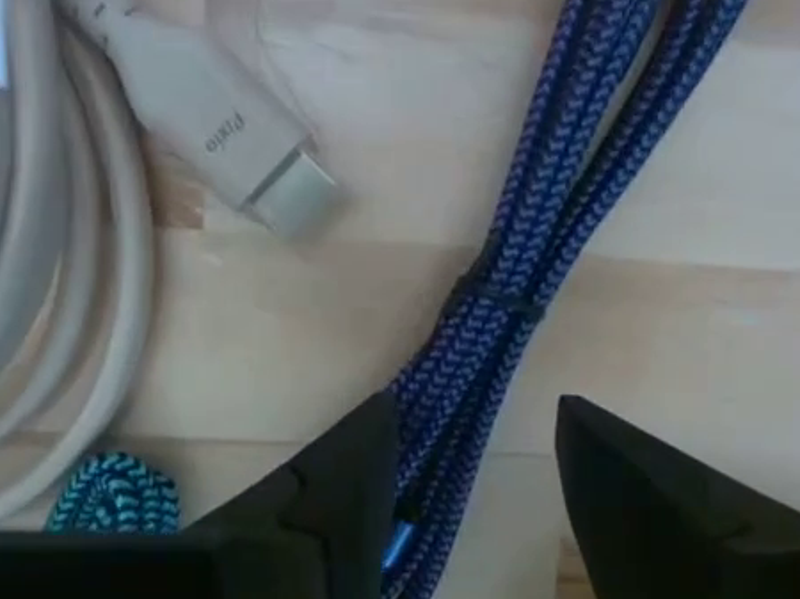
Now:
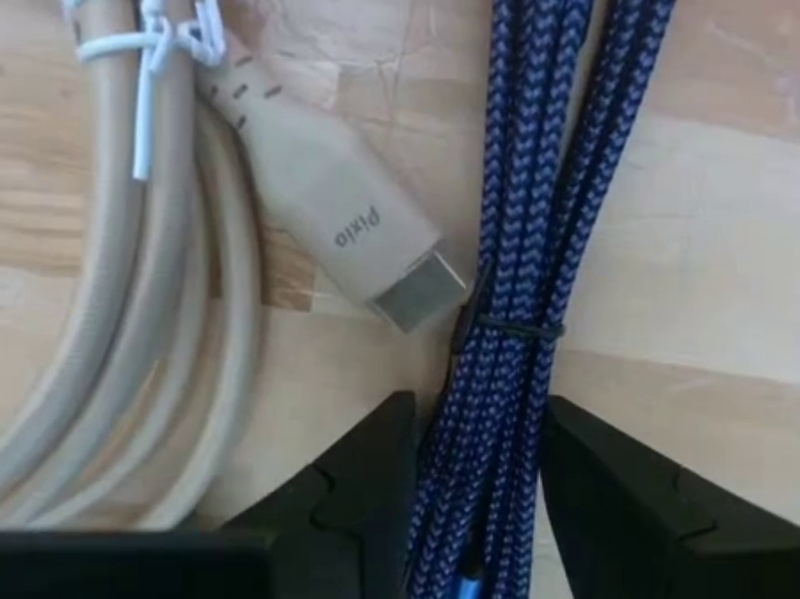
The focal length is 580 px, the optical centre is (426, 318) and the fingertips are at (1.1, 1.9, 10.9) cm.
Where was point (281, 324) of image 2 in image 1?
[176, 244]
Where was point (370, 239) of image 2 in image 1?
[238, 142]
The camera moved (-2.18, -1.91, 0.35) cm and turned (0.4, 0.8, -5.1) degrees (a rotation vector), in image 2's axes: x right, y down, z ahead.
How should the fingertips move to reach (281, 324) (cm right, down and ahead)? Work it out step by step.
In image 1: (176, 244)
Lens distortion: small
With the camera's turn undone = (176, 244) rotated by (-0.4, -0.8, 5.1) degrees = (174, 225)
Shift in x = 174 - 281 = -107 px
Pixels from centre = 174 - 426 = -252 px
Depth = (focal length × move right - pixels from centre × move ahead) / shift = (580 × (-2.18) - (-252) × 0.35) / (-107) = (-1264.4 - (-88.2)) / (-107) = -1176.2 / (-107) = 11.0 cm
Right of the camera = (x - centre x) × depth / focal length = (281 - 426) × 11.0 / 580 = -2.8 cm
Down from the camera = (y - centre y) × depth / focal length = (324 - 318) × 11.0 / 580 = 0.1 cm
From the fingertips = (right, down, depth) - fingertips = (-2.8, 0.1, 11.0) - (1.1, 1.9, 10.9) = (-3.9, -1.8, 0.1) cm
Would closing now pinch that exact spot? maybe
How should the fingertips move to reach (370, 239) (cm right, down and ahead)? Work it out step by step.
In image 1: (238, 142)
Lens distortion: small
With the camera's turn undone = (238, 142) rotated by (-0.4, -0.8, 5.1) degrees = (246, 129)
Shift in x = 246 - 370 = -124 px
Pixels from centre = 246 - 426 = -180 px
Depth = (focal length × move right - pixels from centre × move ahead) / shift = (580 × (-2.18) - (-180) × 0.35) / (-124) = (-1264.4 - (-63)) / (-124) = -1201.4 / (-124) = 9.7 cm
Right of the camera = (x - centre x) × depth / focal length = (370 - 426) × 9.7 / 580 = -0.9 cm
Down from the camera = (y - centre y) × depth / focal length = (239 - 318) × 9.7 / 580 = -1.3 cm
From the fingertips = (right, down, depth) - fingertips = (-0.9, -1.3, 9.7) - (1.1, 1.9, 10.9) = (-2.0, -3.2, -1.2) cm
Would closing now pinch that exact spot? no
